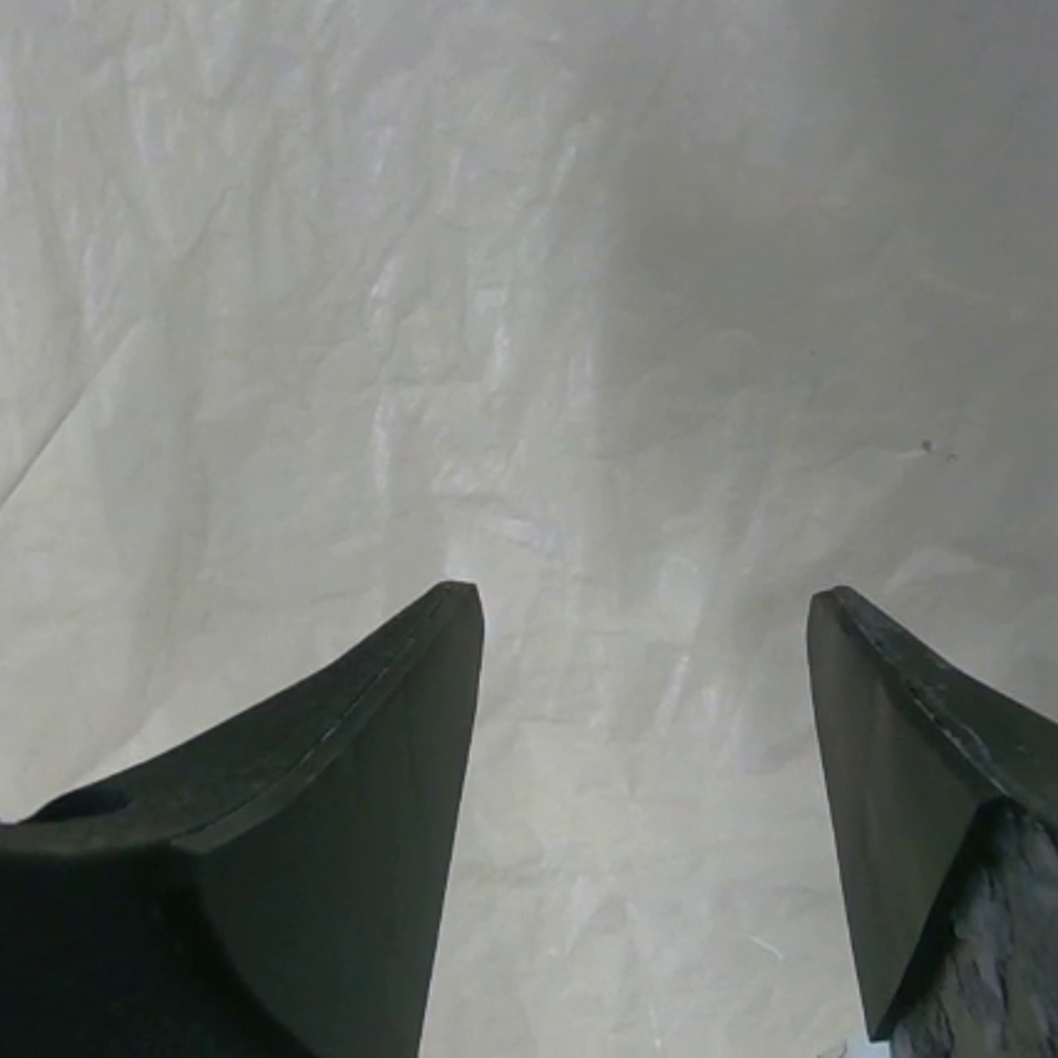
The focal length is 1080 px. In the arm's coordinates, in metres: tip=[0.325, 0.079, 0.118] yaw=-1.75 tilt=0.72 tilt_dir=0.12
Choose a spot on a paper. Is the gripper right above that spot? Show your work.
Paper: pixel (1014, 244)
Going straight down, the gripper lands at: (767, 464)
Offset right in the picture ≈ 0.053 m
Offset up in the picture ≈ 0.051 m
Picture right, in the arm's axes = (cos(yaw), sin(yaw)) = (cos(-1.75), sin(-1.75)) = (-0.178, -0.984)
Picture up, in the arm's axes = (-sin(yaw), cos(yaw)) = (0.984, -0.178)
Move = offset right × picture right + offset up × picture up = 0.053 × (-0.178, -0.984) + 0.051 × (0.984, -0.178) = (0.041, -0.061) m
Goal = tip + move = (0.325, 0.079) + (0.041, -0.061) = (0.366, 0.018) m
Length of the move = √(0.041² + (-0.061)²) = 0.073 m
Lined up (within 0.02 m)? 0.073 ≥ 0.02, so no
